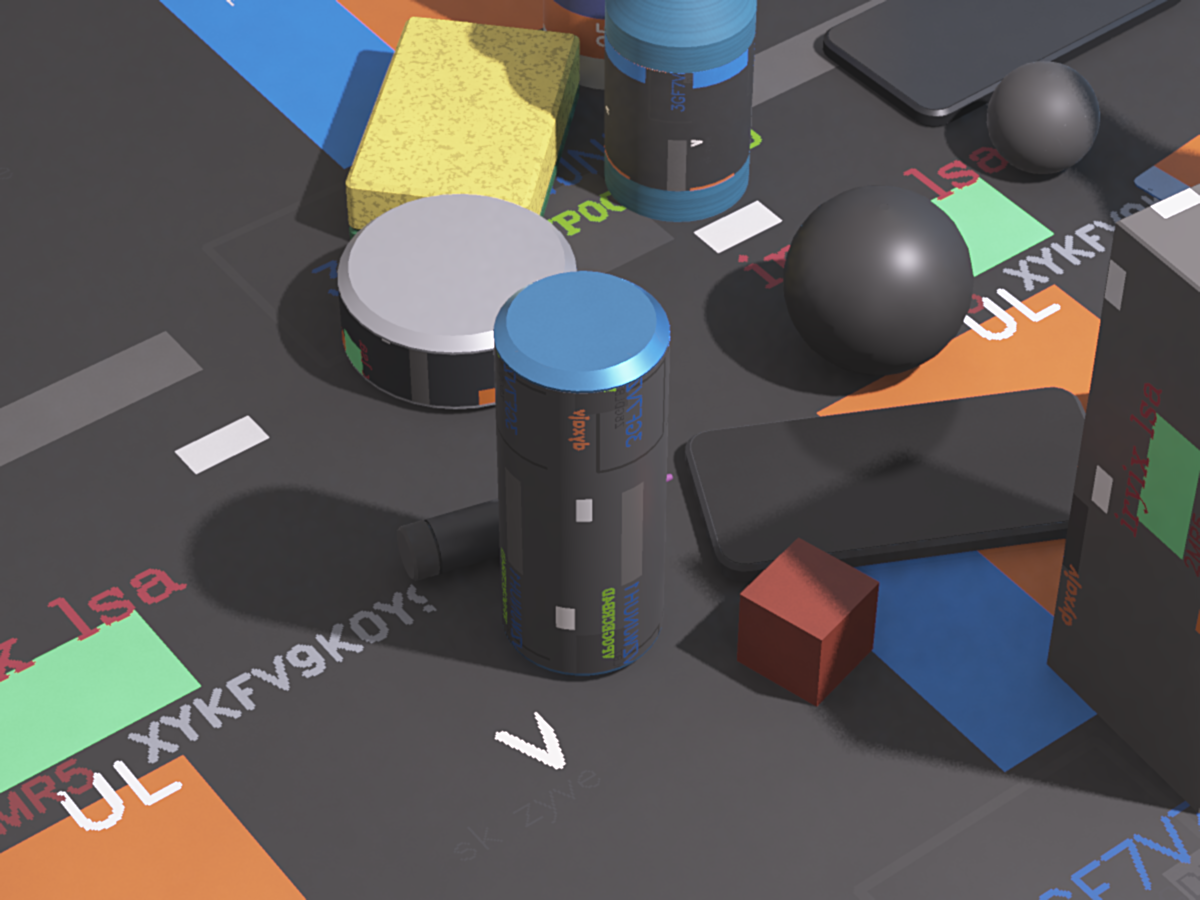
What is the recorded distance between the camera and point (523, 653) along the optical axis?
3.228ft

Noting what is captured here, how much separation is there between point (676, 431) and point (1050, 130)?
0.196 metres

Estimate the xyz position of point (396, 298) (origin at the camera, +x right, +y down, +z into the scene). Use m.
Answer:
(-0.071, -0.053, 1.064)

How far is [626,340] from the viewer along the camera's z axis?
901mm

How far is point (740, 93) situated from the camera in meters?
1.119

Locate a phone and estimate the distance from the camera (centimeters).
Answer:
[890,480], 103.7 centimeters

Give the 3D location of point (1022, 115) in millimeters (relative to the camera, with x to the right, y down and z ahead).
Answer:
(159, -126, 1140)

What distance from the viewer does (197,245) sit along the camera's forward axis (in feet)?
3.733

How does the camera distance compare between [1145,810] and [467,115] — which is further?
[467,115]

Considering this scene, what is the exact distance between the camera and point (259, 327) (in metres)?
1.105

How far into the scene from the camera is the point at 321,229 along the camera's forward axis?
114.5cm

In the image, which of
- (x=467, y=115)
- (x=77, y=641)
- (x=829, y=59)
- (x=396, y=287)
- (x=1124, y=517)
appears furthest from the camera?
(x=829, y=59)

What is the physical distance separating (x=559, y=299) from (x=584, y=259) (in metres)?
0.220

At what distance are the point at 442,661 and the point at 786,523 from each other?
0.127 metres

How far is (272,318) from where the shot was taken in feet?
3.637

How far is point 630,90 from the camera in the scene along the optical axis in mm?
1113

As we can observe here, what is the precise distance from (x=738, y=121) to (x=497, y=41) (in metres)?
0.111

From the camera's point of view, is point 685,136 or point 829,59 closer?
point 685,136
